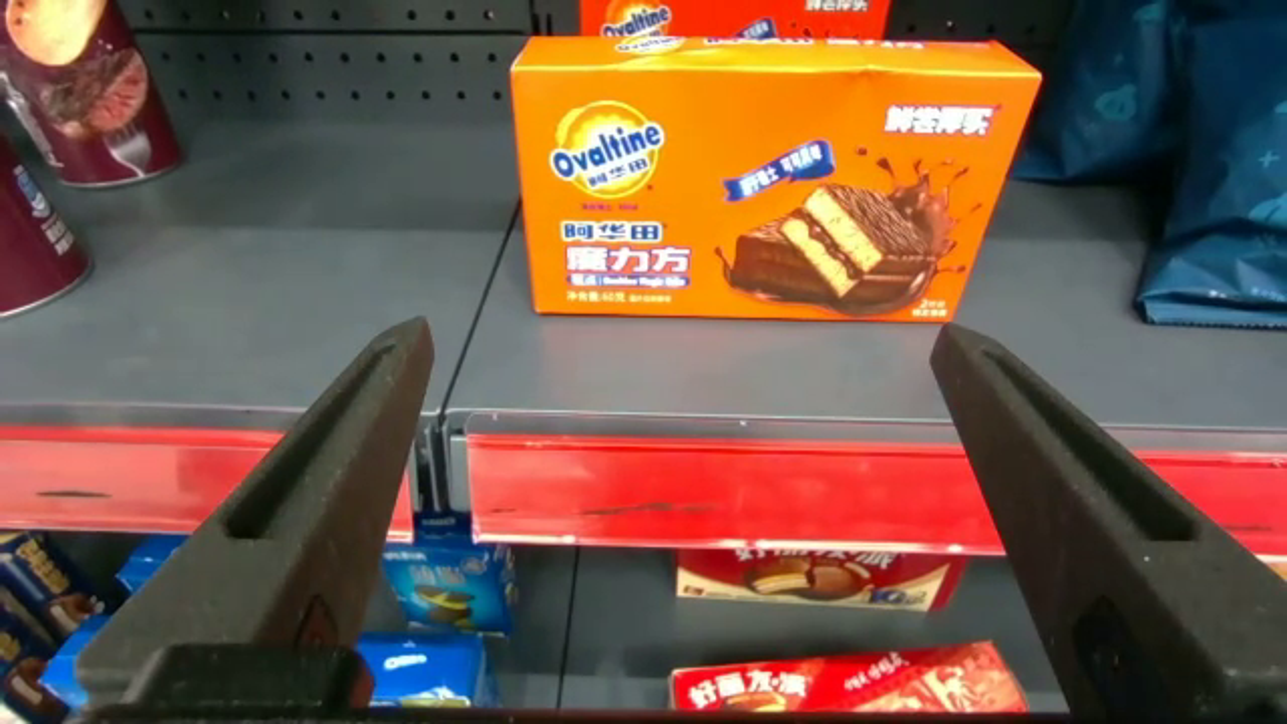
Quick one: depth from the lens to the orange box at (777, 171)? around 23.7 cm
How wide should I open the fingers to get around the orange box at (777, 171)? around 10.4 cm
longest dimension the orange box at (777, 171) around 17.6 cm
